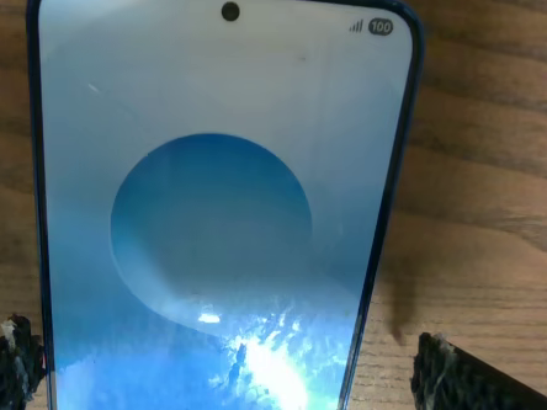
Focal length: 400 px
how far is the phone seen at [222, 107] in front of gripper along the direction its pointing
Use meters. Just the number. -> 0.010
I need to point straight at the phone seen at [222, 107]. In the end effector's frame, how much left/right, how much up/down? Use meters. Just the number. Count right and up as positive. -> -0.001, 0.057
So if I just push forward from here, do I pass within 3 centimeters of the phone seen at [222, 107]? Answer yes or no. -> no
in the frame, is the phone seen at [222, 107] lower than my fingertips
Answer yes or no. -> no
